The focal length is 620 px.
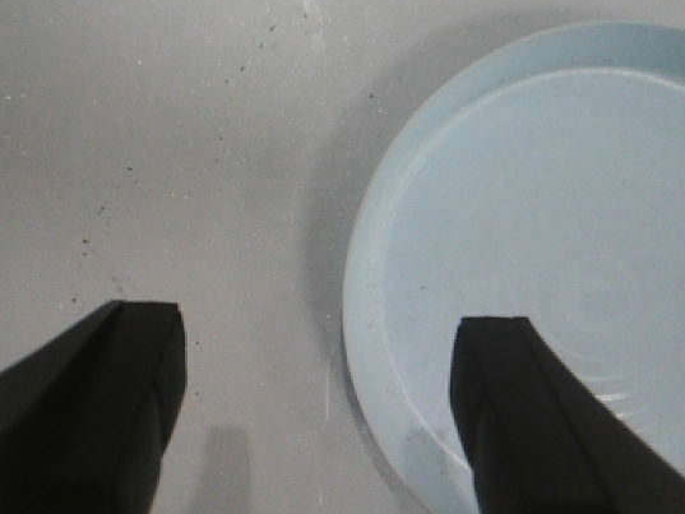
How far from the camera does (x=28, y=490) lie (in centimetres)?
6.9

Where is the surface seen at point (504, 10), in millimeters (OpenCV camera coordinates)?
(58, -88, 219)

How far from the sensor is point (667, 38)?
0.217 metres

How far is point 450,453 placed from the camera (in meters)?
0.228

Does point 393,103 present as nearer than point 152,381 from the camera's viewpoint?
No

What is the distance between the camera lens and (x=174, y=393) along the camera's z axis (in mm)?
107

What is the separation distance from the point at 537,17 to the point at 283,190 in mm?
110

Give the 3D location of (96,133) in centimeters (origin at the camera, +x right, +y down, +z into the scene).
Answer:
(-8.5, -4.3, 21.3)

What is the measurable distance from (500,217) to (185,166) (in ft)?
0.369

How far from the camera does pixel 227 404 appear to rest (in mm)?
222

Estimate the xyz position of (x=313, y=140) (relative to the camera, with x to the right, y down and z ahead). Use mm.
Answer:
(-10, -41, 217)

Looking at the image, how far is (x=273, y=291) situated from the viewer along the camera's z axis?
220 millimetres

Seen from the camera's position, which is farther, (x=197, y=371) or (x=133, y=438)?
(x=197, y=371)

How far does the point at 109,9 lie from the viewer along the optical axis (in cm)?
21.0

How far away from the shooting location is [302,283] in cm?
22.1

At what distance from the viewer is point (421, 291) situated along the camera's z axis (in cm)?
22.4

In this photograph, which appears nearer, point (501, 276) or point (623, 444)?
point (623, 444)

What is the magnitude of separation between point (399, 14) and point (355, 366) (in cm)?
12.5

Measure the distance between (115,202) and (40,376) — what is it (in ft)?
0.456

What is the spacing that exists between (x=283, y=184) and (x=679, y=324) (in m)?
0.150

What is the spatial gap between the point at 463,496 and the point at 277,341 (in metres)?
0.086
